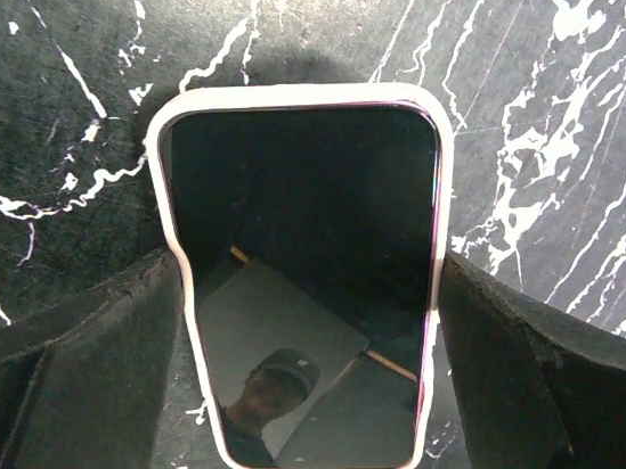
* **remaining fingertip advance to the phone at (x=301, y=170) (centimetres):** 0.9
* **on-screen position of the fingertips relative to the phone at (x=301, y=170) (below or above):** below
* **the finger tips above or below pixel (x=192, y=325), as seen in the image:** above
